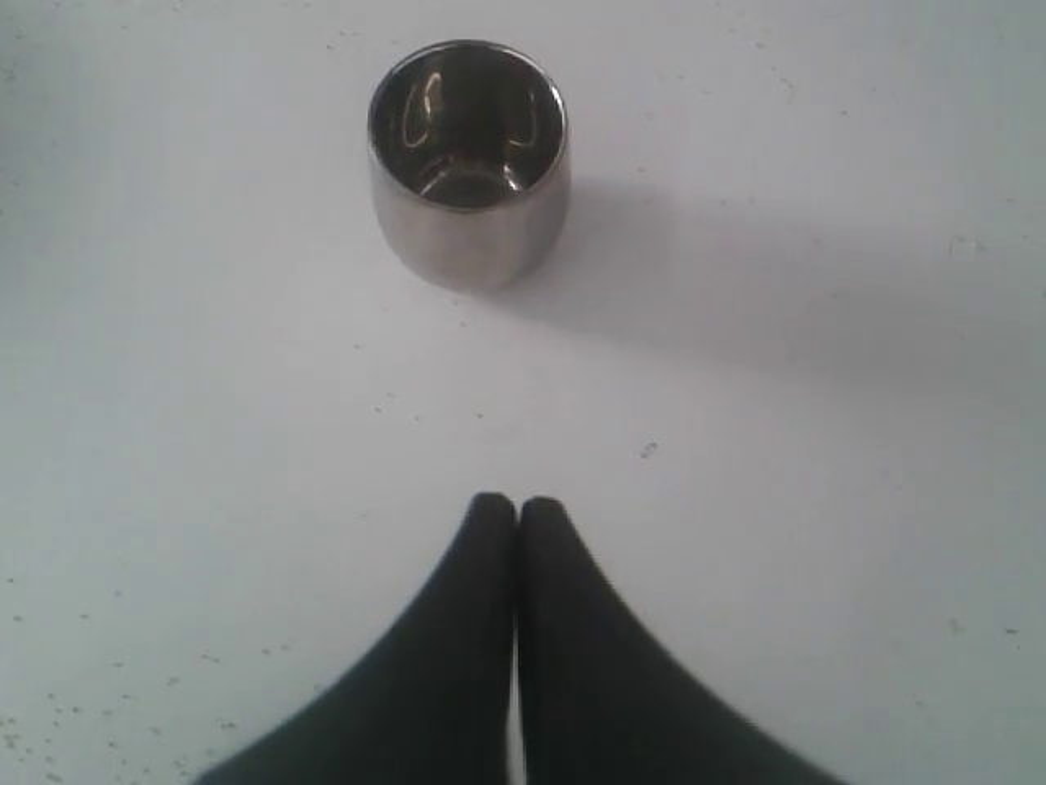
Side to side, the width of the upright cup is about 6.9 centimeters.
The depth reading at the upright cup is 34.5 centimeters.
